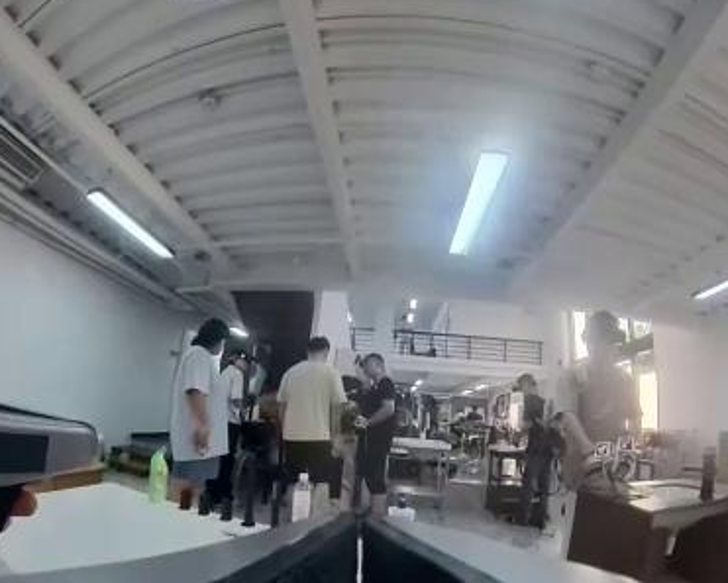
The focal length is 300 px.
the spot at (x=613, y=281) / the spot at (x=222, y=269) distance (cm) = 501
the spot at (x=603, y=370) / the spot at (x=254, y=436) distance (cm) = 332
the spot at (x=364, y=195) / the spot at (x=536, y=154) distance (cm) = 140
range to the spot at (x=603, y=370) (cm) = 121
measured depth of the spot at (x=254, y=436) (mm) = 2996
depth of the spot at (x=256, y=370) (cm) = 383
